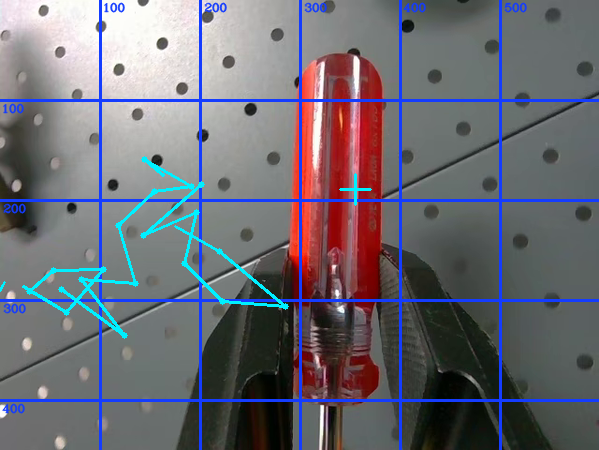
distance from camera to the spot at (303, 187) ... 9.8 centimeters
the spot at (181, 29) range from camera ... 17.5 centimeters
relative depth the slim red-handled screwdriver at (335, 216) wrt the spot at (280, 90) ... -7.2 centimeters
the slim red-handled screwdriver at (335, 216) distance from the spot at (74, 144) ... 15.8 centimeters
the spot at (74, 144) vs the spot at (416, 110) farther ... the spot at (74, 144)
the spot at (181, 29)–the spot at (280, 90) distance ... 5.9 centimeters
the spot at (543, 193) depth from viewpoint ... 14.3 centimeters
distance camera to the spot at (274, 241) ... 16.3 centimeters
